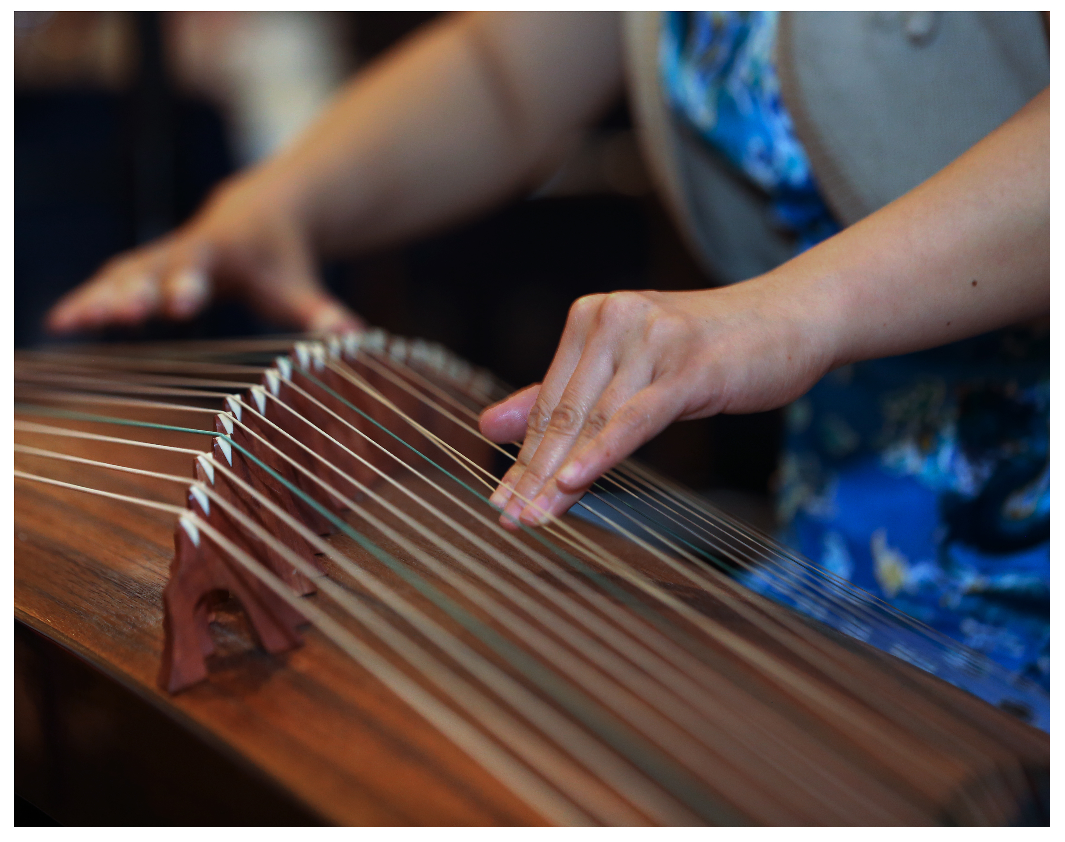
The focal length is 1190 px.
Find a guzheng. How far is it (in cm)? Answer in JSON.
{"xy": [477, 613], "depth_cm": 46.3}
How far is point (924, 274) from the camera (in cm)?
50.4
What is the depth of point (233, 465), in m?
0.504
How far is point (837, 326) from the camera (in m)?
0.504
